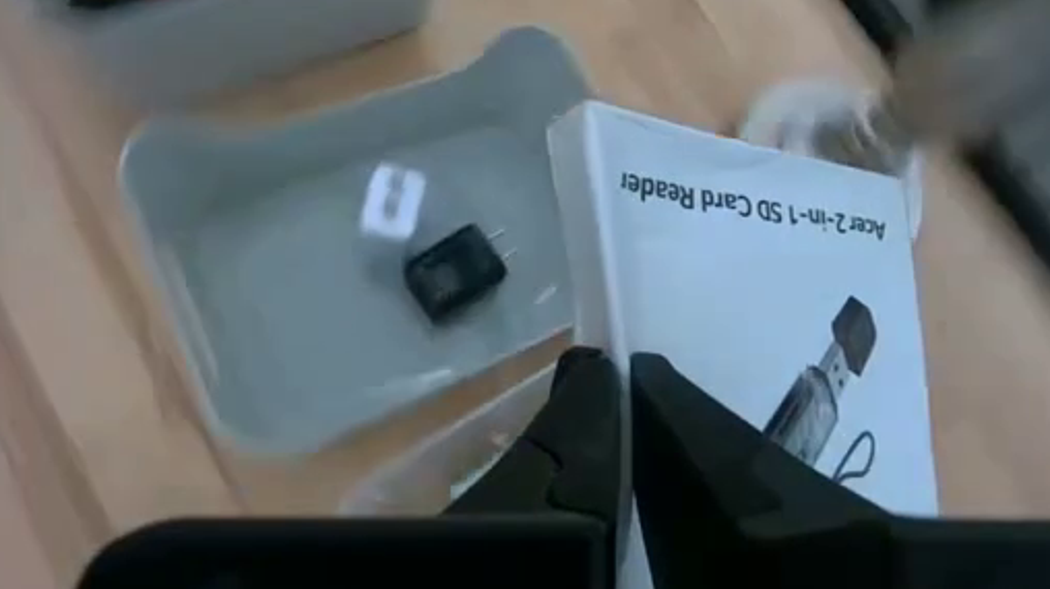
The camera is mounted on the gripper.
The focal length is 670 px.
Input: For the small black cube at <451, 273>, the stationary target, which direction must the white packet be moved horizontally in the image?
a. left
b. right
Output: a.
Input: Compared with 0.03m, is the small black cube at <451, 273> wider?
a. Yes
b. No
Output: a.
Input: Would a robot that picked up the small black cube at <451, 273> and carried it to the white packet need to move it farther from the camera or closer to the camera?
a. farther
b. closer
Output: b.
